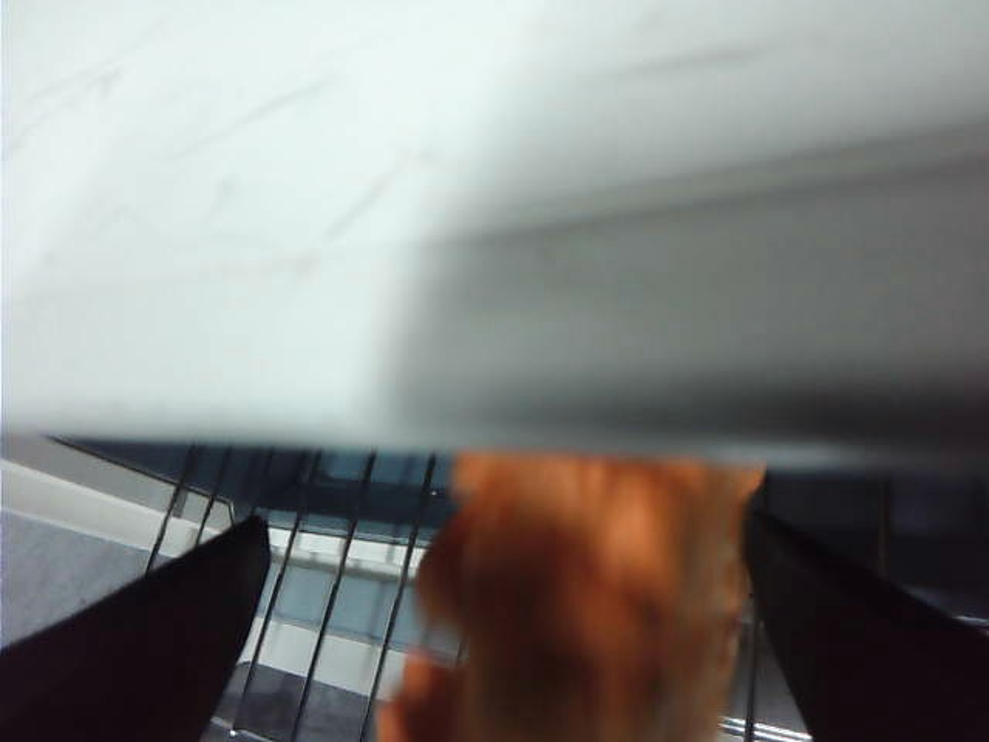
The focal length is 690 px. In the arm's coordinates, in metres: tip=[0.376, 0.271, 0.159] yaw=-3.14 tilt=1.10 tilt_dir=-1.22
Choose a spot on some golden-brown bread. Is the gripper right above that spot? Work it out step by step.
Golden-brown bread: pixel (589, 575)
Where the gripper would land: (512, 536)
Error right in the image ≈ 0.018 m
Error up in the image ≈ -0.012 m
Image right, in the arm's axes = (cos(yaw), sin(yaw)) = (cos(-3.14), sin(-3.14)) = (-1.000, -0.002)
Image up, in the arm's axes = (-sin(yaw), cos(yaw)) = (0.002, -1.000)
Move = error right · image right + error up · image up = 0.018 · (-1.000, -0.002) + (-0.012) · (0.002, -1.000) = (-0.018, 0.012) m
Goal = tip + move = (0.376, 0.271) + (-0.018, 0.012) = (0.358, 0.283) m
Length of the move = √((-0.018)² + 0.012²) = 0.022 m
Lined up (within 0.02 m)? 0.022 ≥ 0.02, so no
